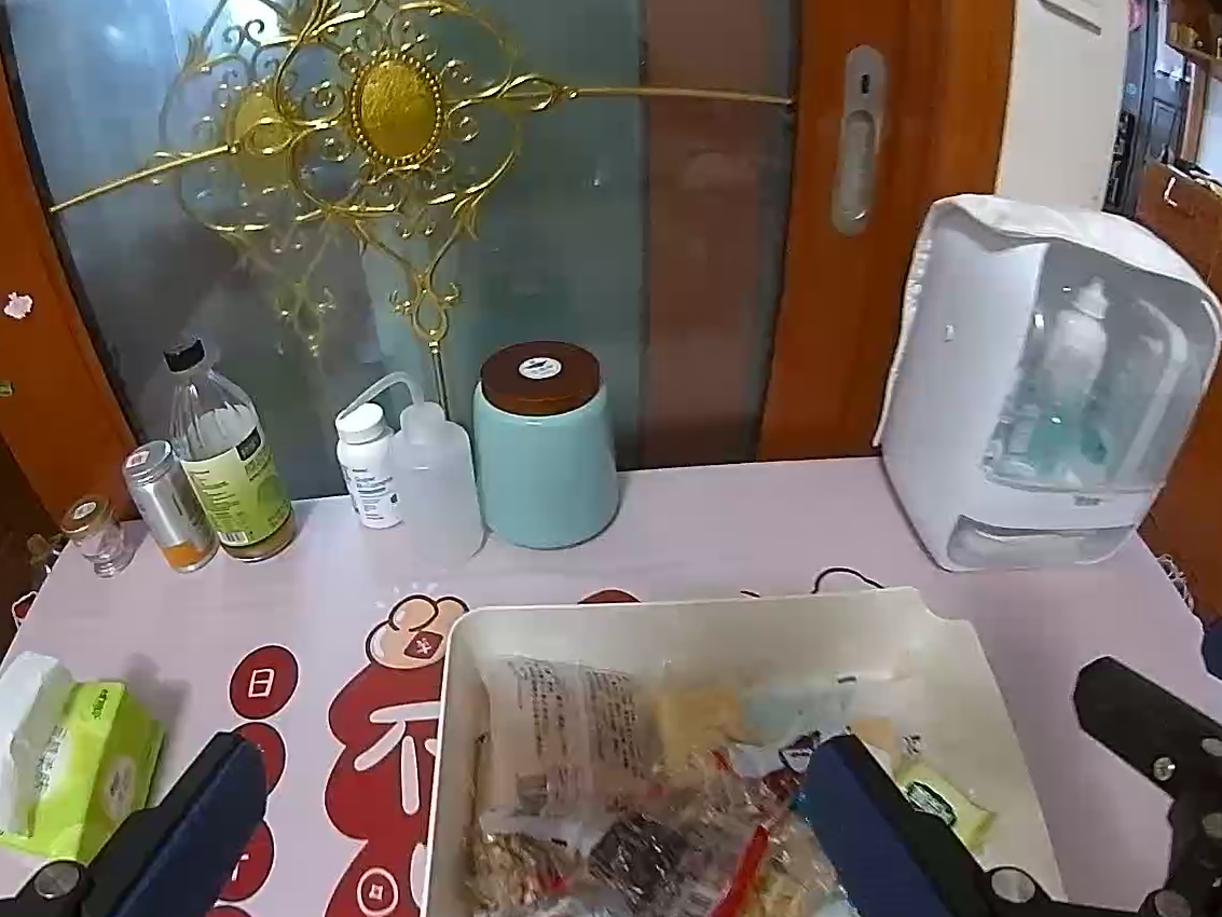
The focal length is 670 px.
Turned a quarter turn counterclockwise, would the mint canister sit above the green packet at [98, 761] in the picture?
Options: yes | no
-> yes
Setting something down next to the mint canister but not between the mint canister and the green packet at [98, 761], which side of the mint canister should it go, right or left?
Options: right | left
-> right
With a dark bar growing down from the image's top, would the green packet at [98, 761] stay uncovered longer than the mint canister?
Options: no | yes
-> yes
